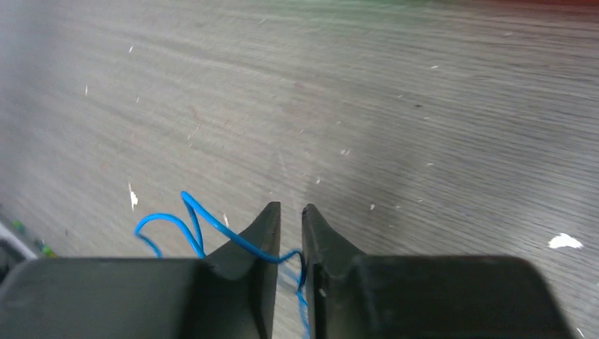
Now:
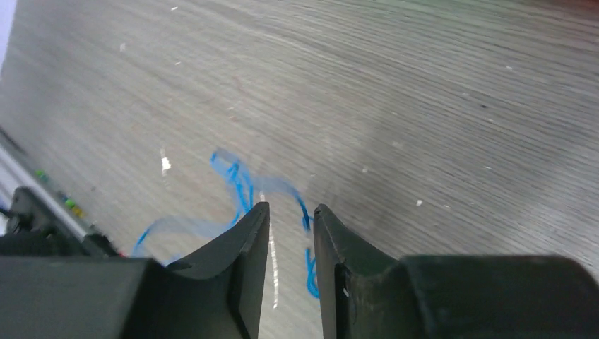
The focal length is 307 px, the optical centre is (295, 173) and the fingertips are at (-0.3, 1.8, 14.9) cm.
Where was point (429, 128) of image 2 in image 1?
[371, 132]
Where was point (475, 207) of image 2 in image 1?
[424, 204]
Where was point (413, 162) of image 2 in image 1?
[361, 167]
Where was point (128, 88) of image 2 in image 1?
[94, 129]
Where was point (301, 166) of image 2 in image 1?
[259, 185]
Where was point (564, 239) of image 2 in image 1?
[510, 225]
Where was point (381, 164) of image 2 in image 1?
[332, 173]
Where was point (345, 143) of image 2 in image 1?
[297, 157]
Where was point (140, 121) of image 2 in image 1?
[107, 160]
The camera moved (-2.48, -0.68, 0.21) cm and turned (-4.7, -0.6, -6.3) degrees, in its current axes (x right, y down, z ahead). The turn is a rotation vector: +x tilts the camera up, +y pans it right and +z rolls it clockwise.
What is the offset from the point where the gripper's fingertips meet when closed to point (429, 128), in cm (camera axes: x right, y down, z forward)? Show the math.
In image 1: (371, 132)
Lens distortion: small
Corrected for the turn = (371, 132) rotated by (4.7, 0.6, 6.3) degrees = (381, 115)
Disparity in x = 381 − 429 = -48 px
Pixels from centre = 381 − 295 = 86 px
Depth = (focal length × move right − pixels from centre × move ahead) ÷ disparity = (307 × (-2.48) − 86 × 0.21) ÷ (-48) = (-761.36 − 18.06) ÷ (-48) = -779.42 ÷ (-48) = 16.2 cm
Right of the camera = (x − centre x) × depth ÷ focal length = (429 − 295) × 16.2 ÷ 307 = 7.1 cm
Down from the camera = (y − centre y) × depth ÷ focal length = (128 − 173) × 16.2 ÷ 307 = -2.4 cm
From the fingertips = (right, down, depth) − fingertips = (7.1, -2.4, 16.2) − (-0.3, 1.8, 14.9) = (7.4, -4.2, 1.3) cm
If I closed now, would that point be between the fingertips? no
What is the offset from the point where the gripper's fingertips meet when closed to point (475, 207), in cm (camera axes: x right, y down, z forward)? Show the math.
In image 1: (424, 204)
Lens distortion: small
Corrected for the turn = (424, 204) rotated by (4.7, 0.6, 6.3) degrees = (424, 193)
Disparity in x = 424 − 475 = -51 px
Pixels from centre = 424 − 295 = 129 px
Depth = (focal length × move right − pixels from centre × move ahead) ÷ disparity = (307 × (-2.48) − 129 × 0.21) ÷ (-51) = (-761.36 − 27.09) ÷ (-51) = -788.45 ÷ (-51) = 15.5 cm
Right of the camera = (x − centre x) × depth ÷ focal length = (475 − 295) × 15.5 ÷ 307 = 9.1 cm
Down from the camera = (y − centre y) × depth ÷ focal length = (207 − 173) × 15.5 ÷ 307 = 1.7 cm
From the fingertips = (right, down, depth) − fingertips = (9.1, 1.7, 15.5) − (-0.3, 1.8, 14.9) = (9.4, -0.1, 0.6) cm
If I closed now, would that point be between the fingertips? no
